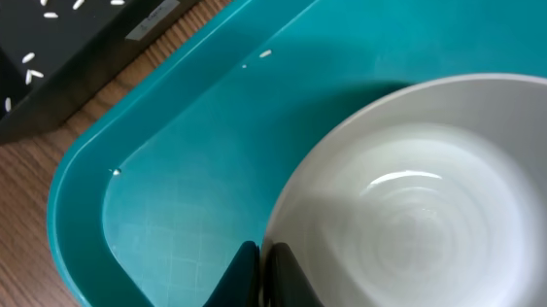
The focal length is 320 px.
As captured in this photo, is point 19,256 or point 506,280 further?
point 19,256

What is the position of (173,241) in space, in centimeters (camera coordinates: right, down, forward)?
(-4.5, 3.9, 14.1)

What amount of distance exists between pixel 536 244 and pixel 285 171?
9.5cm

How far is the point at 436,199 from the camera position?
12.5cm

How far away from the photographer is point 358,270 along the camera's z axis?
13.1 cm

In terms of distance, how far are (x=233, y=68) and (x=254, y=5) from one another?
26mm

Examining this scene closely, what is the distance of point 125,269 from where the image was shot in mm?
144

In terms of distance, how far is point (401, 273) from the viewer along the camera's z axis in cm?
12.9

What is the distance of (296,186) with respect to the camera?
0.128 m

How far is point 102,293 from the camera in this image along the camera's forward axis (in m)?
0.133

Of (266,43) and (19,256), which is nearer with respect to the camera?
(266,43)

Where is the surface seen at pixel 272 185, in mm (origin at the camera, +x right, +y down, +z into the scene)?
(0, 13, 135)

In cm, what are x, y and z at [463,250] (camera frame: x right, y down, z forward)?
(7.5, 3.8, 12.6)

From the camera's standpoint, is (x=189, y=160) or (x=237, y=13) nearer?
(x=237, y=13)

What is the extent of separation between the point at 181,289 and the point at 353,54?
12.7cm

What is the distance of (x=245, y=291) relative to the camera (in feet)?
0.213

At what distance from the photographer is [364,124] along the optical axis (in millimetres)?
119

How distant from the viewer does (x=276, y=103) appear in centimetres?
13.1

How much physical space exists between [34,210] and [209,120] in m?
0.098

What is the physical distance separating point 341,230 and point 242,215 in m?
0.042

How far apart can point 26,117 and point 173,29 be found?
6.8 cm
